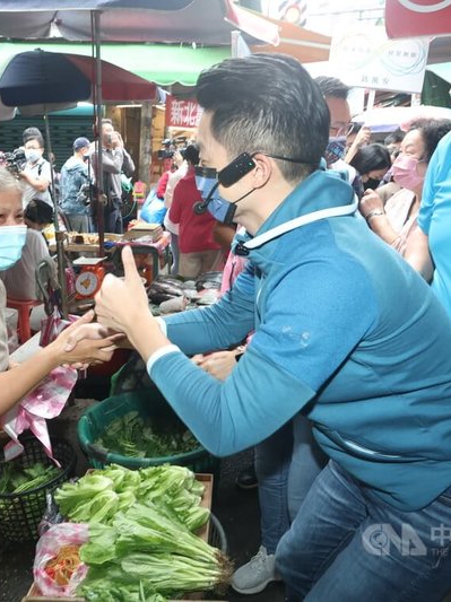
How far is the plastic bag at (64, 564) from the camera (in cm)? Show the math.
Endpoints: (60, 522), (61, 597)
Real span ≈ 32.5 cm
Span in pixels = sqrt((61 - 60)^2 + (597 - 522)^2) = 75 px
Focal length ≈ 500 px
Distance = focal length * real span / span in pixels = 500 * 32.5 / 75 = 216.7 cm
